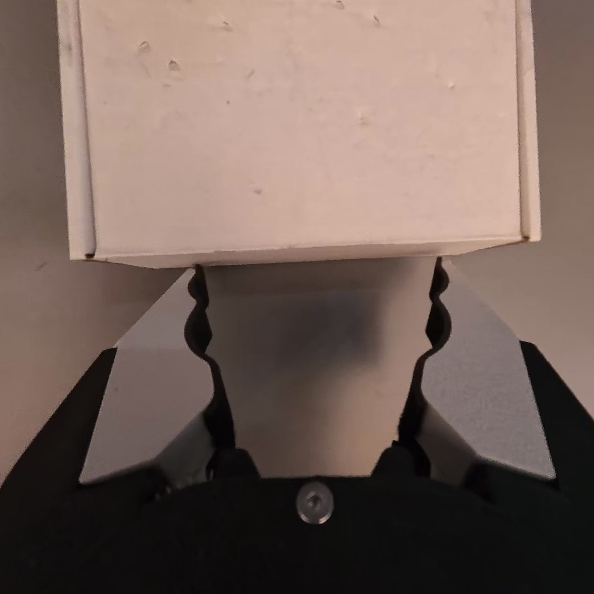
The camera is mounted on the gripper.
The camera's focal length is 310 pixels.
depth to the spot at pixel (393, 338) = 0.159 m
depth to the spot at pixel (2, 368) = 0.159 m
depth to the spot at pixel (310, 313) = 0.159 m
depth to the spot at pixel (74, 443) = 0.068 m
